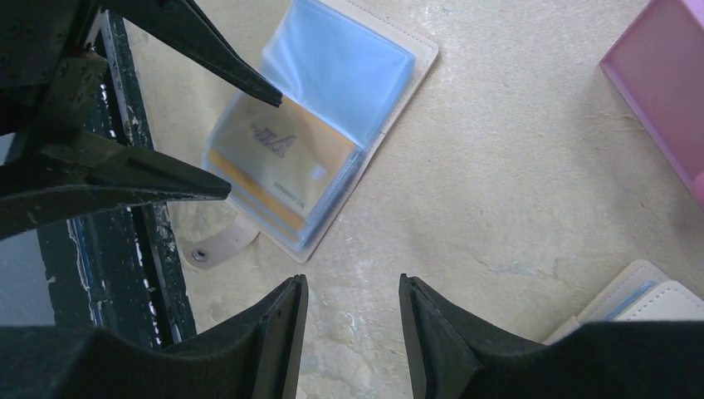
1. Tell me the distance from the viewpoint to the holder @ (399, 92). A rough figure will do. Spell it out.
Twenty-one centimetres.
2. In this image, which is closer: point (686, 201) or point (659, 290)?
Point (659, 290).
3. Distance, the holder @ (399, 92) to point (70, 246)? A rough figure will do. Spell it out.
Thirty-one centimetres.
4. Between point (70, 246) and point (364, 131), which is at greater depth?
Point (70, 246).
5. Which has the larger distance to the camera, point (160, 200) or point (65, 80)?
Point (160, 200).
